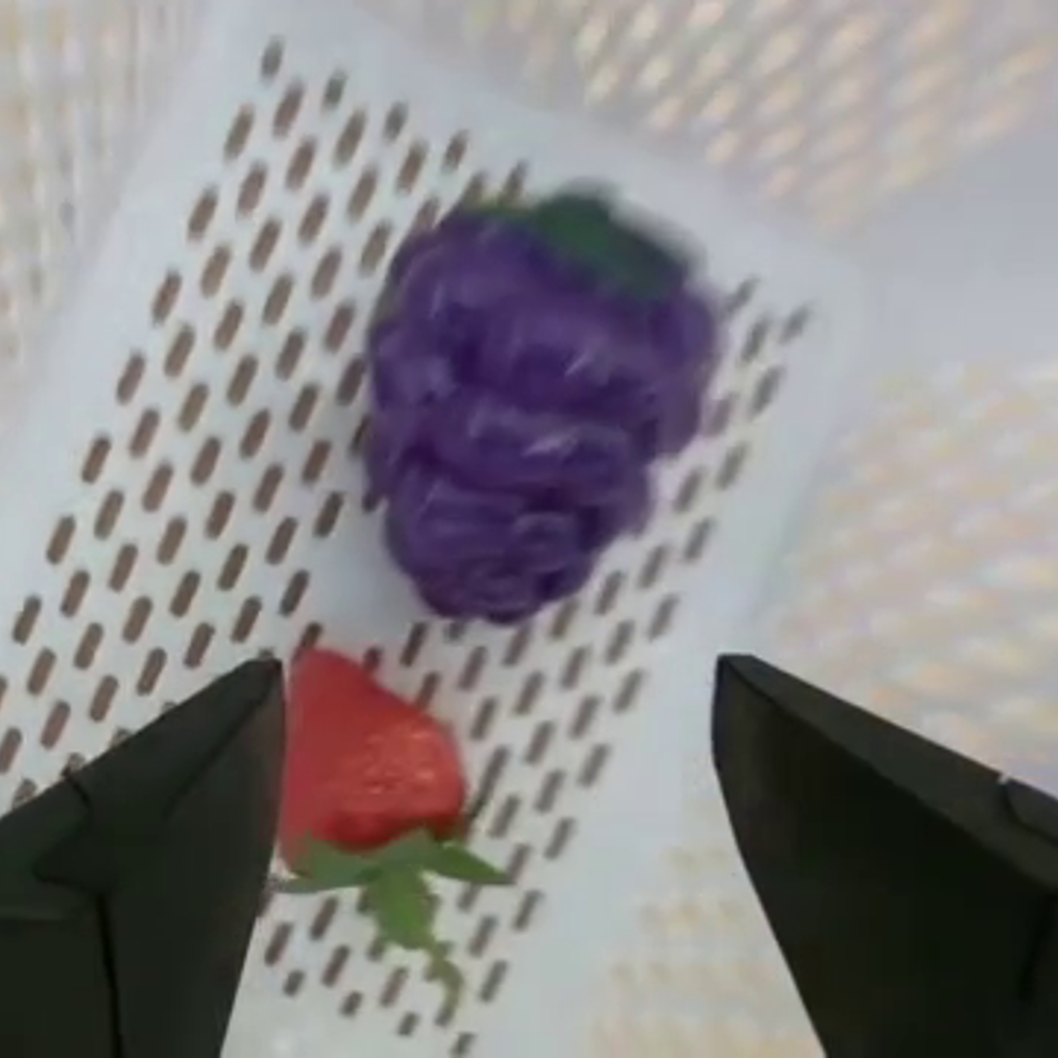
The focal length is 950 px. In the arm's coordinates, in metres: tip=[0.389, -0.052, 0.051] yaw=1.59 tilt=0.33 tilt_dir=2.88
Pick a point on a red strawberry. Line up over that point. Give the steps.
Red strawberry: pixel (377, 789)
Where the gripper would land: (436, 628)
Gap right in the picture ≈ -0.011 m
Gap up in the picture ≈ -0.022 m
Picture right, in the arm's axes = (cos(yaw), sin(yaw)) = (cos(1.59), sin(1.59)) = (-0.019, 1.000)
Picture up, in the arm's axes = (-sin(yaw), cos(yaw)) = (-1.000, -0.019)
Move = gap right × picture right + gap up × picture up = -0.011 × (-0.019, 1.000) + (-0.022) × (-1.000, -0.019) = (0.022, -0.011) m
Goal = tip + move = (0.389, -0.052) + (0.022, -0.011) = (0.411, -0.063) m
Distance to move = √(0.022² + (-0.011)²) = 0.025 m
Lined up before the move (within 0.02 m)? 0.025 ≥ 0.02, so no
